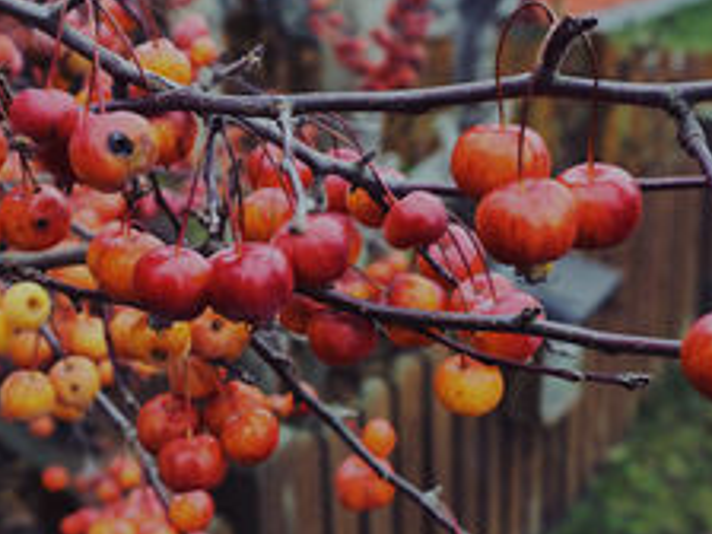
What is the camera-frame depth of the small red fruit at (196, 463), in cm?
41.6
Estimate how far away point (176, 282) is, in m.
0.34
